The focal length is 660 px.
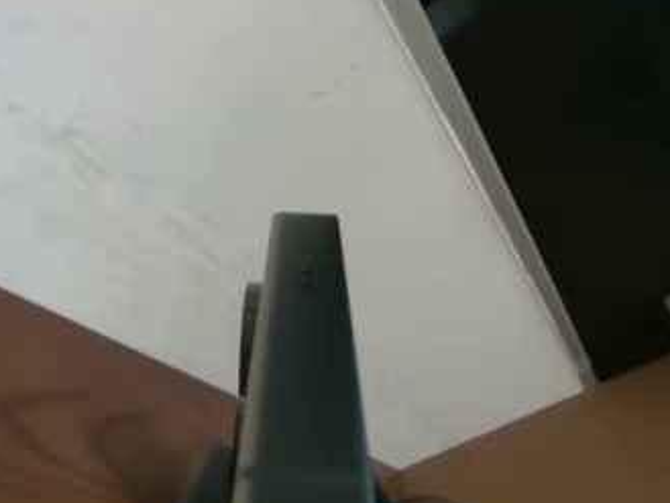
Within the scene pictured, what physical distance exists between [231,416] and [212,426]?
0.169 ft

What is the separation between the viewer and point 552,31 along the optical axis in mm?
540

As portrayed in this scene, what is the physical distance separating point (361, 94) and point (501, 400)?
0.735m

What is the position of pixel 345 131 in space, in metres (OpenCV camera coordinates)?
(0.006, -0.087, 0.483)

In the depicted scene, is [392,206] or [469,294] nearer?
[392,206]

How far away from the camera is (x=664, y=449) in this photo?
1035mm

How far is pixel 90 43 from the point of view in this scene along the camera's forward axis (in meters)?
0.364

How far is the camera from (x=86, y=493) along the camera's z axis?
1.601 ft

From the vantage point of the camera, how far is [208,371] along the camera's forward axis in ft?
2.343

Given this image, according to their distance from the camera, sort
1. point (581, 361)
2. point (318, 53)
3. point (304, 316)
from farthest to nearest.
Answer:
1. point (581, 361)
2. point (318, 53)
3. point (304, 316)

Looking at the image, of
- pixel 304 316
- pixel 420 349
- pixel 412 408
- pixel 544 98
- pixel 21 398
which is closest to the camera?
pixel 304 316

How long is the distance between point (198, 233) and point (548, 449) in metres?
0.825

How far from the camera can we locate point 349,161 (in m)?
0.511

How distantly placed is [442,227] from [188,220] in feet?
0.792

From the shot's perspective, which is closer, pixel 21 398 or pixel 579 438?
pixel 21 398

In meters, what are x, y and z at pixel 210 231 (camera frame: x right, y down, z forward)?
(-0.101, -0.016, 0.527)

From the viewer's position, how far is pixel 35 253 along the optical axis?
19.16 inches

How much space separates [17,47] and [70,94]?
0.042 meters

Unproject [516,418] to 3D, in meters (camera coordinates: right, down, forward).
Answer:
(0.309, 0.287, 1.163)

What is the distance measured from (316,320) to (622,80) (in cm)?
60.2

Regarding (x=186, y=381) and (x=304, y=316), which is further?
(x=186, y=381)

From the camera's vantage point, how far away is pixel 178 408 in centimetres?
65.8

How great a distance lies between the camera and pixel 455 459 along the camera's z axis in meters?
1.180
